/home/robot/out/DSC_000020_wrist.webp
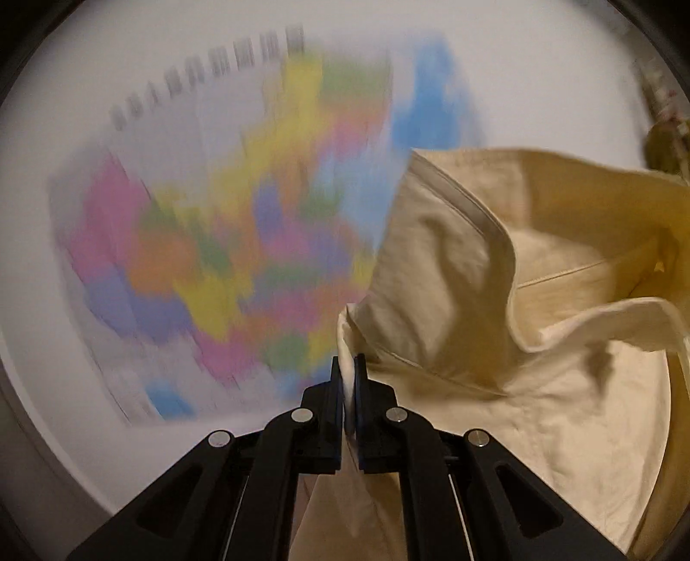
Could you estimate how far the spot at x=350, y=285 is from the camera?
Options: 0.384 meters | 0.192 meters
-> 0.384 meters
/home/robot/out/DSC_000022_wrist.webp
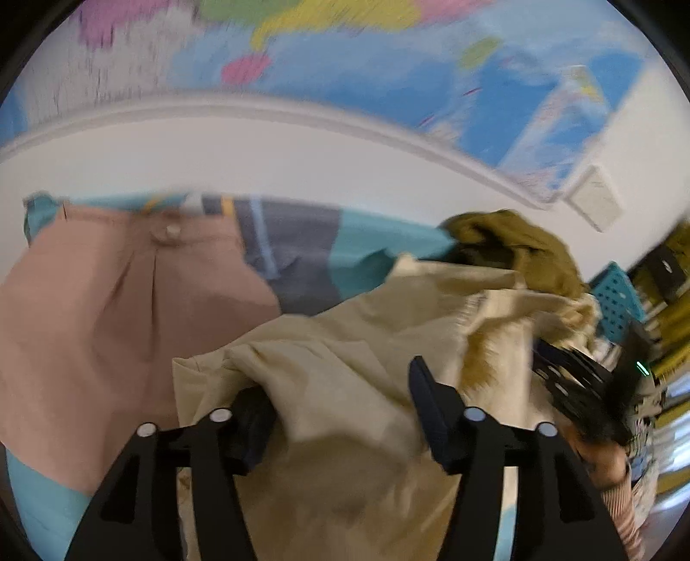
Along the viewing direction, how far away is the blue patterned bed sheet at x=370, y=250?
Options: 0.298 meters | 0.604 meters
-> 0.298 meters
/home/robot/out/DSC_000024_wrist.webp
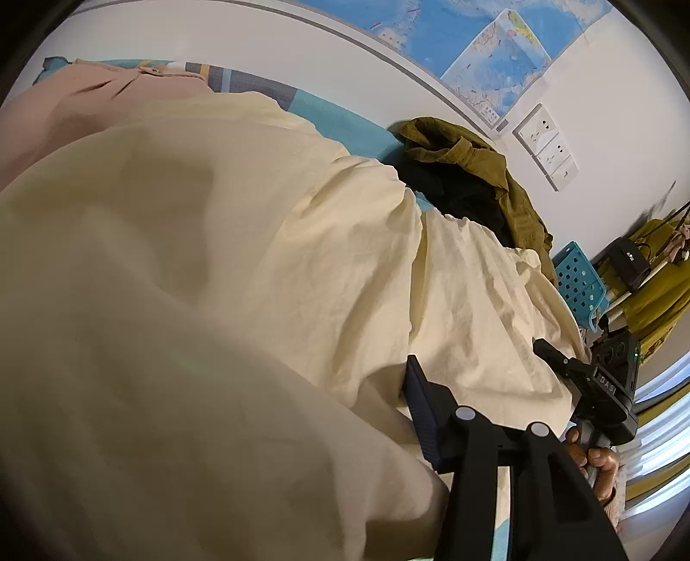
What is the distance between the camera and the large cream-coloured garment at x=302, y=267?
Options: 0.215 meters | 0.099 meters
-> 0.099 meters
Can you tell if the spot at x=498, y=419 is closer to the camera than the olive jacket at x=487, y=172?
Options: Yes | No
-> Yes
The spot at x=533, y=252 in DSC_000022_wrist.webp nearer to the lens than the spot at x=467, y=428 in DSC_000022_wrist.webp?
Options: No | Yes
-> No
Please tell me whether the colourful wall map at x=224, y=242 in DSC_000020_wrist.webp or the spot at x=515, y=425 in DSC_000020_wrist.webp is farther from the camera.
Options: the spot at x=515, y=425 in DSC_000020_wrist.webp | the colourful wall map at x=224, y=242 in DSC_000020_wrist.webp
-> the colourful wall map at x=224, y=242 in DSC_000020_wrist.webp
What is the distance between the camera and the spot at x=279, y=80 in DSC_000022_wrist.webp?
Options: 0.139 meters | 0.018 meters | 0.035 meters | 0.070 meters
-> 0.139 meters
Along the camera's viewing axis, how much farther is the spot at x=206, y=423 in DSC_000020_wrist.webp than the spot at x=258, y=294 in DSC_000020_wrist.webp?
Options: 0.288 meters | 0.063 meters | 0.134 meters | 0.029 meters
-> 0.063 meters
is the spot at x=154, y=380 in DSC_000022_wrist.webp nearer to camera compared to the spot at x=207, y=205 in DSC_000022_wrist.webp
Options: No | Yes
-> Yes
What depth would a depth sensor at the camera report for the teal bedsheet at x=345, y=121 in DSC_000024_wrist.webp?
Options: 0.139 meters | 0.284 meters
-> 0.284 meters
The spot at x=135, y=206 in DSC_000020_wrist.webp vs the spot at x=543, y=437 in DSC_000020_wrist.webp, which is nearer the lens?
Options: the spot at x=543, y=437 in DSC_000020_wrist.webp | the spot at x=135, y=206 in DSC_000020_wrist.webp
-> the spot at x=543, y=437 in DSC_000020_wrist.webp
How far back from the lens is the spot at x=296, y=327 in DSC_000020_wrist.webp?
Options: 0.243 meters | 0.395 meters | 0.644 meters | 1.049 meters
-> 0.395 meters
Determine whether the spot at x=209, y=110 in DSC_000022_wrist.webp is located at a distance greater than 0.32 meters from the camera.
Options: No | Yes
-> No
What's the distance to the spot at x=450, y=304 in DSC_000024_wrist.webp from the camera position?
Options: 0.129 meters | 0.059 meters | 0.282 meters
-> 0.129 meters
